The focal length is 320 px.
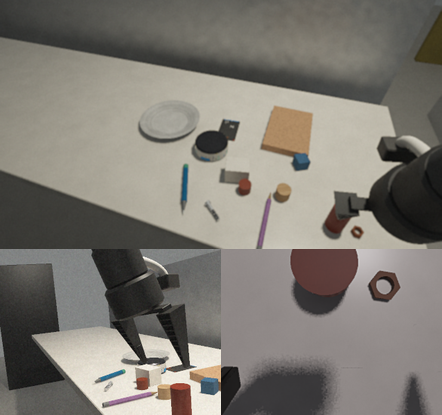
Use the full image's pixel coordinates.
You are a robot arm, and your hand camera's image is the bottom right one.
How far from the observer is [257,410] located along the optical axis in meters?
0.238

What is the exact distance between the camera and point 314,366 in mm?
234

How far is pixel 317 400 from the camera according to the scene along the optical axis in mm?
236

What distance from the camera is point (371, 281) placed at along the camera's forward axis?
8.58 inches

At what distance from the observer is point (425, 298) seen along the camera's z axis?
229mm

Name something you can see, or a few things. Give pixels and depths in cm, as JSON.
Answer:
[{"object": "cylinder", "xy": [324, 262], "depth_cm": 16.5}, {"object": "nut", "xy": [392, 280], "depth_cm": 21.9}]

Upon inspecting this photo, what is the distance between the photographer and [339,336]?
0.762 feet

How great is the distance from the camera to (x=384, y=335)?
0.760ft

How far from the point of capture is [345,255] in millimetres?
165
